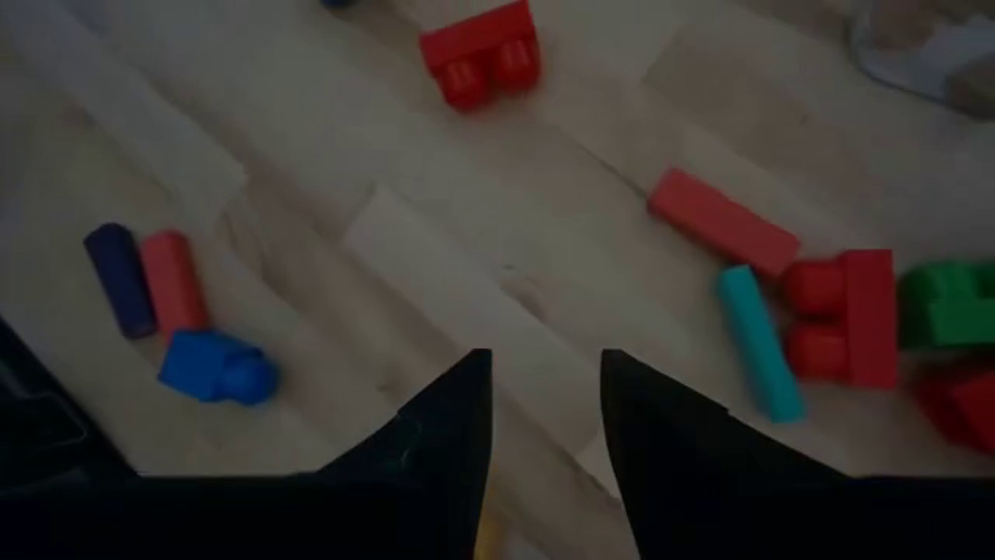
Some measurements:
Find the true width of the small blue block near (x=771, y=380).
1.8 cm

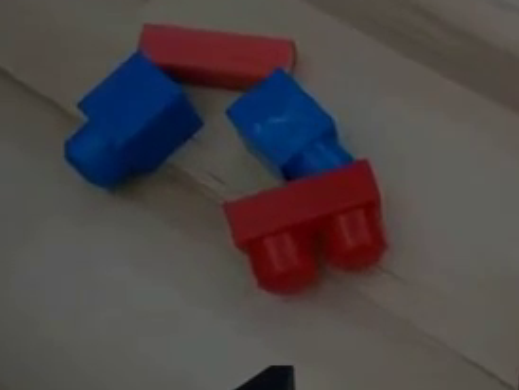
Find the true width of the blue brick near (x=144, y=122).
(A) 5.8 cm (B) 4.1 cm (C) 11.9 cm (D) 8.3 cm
A

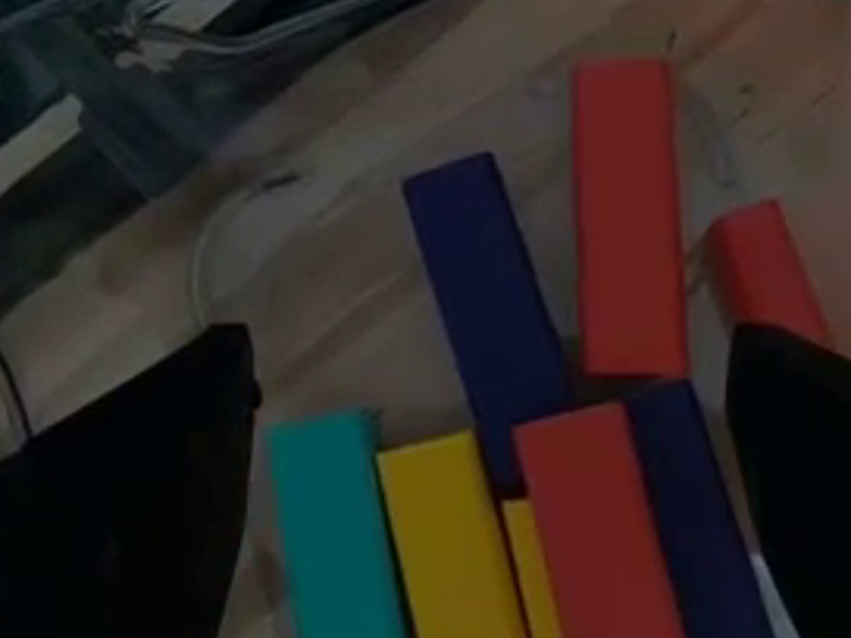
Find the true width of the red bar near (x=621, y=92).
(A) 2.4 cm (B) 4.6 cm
A

